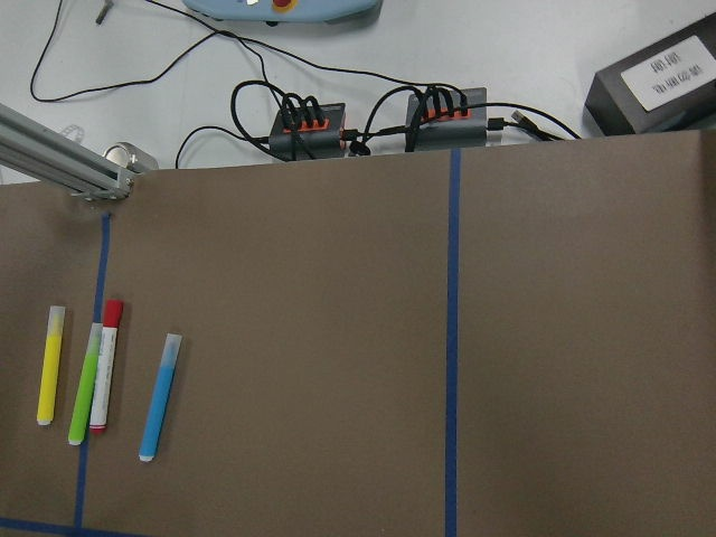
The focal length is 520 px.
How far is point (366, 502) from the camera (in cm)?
47.4
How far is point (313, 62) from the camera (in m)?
0.713
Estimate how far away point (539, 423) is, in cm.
45.3
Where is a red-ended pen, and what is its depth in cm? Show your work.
Location: (113, 308)
Opposite edges: (96, 433), (114, 300)
Span in the image = √((114 − 96)² + (433 − 300)²) = 134 px
Physical span ≈ 14.4 cm
Depth = focal length × physical span / span in the image = 520 × 14.4 / 134 = 55.9 cm
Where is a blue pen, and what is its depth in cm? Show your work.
Location: (152, 430)
Opposite edges: (145, 461), (175, 334)
Span in the image = √((175 − 145)² + (461 − 334)²) = 130 px
Physical span ≈ 13.2 cm
Depth = focal length × physical span / span in the image = 520 × 13.2 / 130 = 52.8 cm
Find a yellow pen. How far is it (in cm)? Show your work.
Location: (53, 344)
Opposite edges: (44, 424), (57, 306)
Span in the image = √((57 − 44)² + (424 − 306)²) = 119 px
Physical span ≈ 13.2 cm
Depth = focal length × physical span / span in the image = 520 × 13.2 / 119 = 57.7 cm
